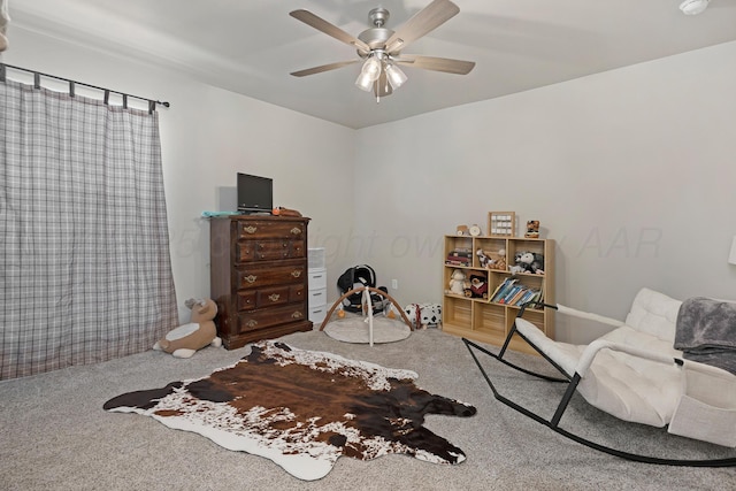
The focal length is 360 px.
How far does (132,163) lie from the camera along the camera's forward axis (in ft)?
10.4

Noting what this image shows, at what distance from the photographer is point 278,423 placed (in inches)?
83.5

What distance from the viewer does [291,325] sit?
3883 mm

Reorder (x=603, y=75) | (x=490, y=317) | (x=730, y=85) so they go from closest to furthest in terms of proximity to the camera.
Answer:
(x=730, y=85)
(x=603, y=75)
(x=490, y=317)

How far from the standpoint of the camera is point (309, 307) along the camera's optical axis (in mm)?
4320

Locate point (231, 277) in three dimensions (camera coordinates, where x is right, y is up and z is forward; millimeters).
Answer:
(-1282, -303, 3412)

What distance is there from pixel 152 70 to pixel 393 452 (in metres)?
3.69

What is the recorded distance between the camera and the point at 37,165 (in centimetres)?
270

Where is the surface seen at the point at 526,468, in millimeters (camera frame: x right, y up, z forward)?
(762, -1075, 1748)

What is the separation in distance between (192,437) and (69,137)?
8.17 ft

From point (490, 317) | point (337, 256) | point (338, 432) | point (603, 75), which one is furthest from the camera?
point (337, 256)

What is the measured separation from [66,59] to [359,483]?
11.9ft

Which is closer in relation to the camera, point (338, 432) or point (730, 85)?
point (338, 432)

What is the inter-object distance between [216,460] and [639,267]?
352cm

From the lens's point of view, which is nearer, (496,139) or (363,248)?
(496,139)

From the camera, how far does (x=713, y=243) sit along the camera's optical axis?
2.82 meters

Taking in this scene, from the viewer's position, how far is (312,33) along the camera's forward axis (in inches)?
104

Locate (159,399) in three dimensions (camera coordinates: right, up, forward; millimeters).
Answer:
(-1361, -1005, 2365)

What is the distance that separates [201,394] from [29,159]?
84.8 inches

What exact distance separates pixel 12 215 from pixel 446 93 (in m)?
3.87

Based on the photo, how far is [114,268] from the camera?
308 centimetres

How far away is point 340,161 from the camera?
516cm

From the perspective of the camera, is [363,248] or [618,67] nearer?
[618,67]
